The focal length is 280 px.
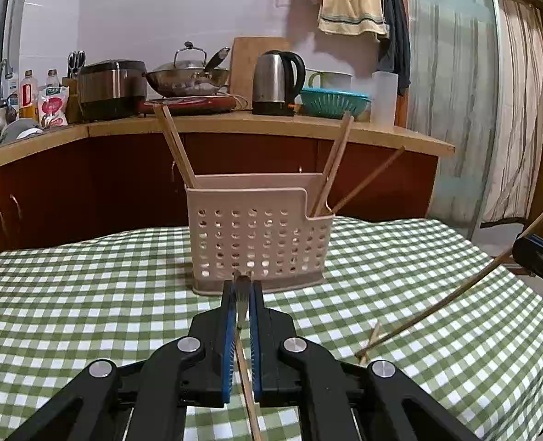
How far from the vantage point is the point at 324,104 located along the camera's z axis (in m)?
0.966

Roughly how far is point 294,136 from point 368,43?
0.783 metres

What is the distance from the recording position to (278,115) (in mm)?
902

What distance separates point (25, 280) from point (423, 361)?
1.905 feet

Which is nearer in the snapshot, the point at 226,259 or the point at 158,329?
the point at 158,329

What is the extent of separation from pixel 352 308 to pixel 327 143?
1.635 feet

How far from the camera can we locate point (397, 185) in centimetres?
76.0

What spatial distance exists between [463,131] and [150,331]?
185.7 cm

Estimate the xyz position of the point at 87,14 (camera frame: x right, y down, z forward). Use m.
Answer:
(-1.022, -1.207, 1.040)

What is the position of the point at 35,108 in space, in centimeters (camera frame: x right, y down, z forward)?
(-94.7, -46.3, 78.1)

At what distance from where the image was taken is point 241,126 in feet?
2.359

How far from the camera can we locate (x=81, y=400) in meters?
0.047

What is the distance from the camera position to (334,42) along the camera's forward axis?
108.3cm

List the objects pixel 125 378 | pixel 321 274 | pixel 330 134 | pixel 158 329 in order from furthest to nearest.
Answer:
pixel 330 134, pixel 321 274, pixel 158 329, pixel 125 378

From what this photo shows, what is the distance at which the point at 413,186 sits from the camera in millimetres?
755

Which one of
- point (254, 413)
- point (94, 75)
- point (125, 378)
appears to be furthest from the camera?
point (94, 75)

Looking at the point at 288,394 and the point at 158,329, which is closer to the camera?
the point at 288,394

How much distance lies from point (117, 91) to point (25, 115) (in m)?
0.441

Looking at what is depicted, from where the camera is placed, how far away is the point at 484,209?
4.761 feet

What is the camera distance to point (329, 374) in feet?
0.216

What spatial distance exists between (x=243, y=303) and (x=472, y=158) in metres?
1.901

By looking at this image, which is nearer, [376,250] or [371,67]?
[376,250]

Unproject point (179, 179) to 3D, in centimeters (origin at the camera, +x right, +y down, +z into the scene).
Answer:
(-27.2, -12.4, 80.8)
